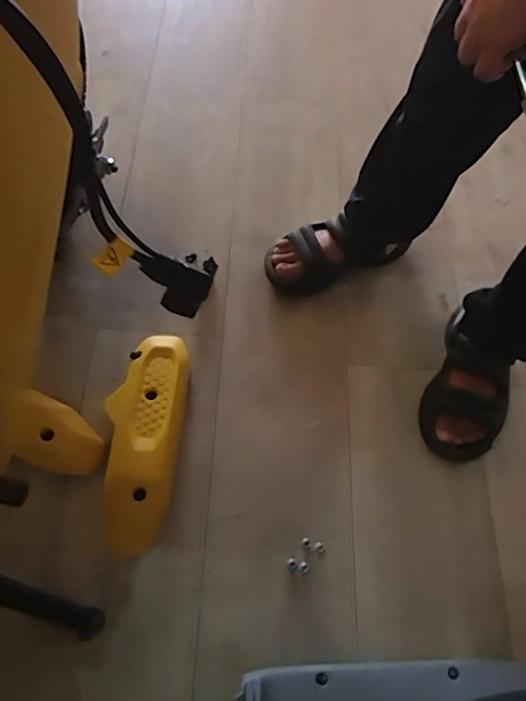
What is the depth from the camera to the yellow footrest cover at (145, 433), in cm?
68.5
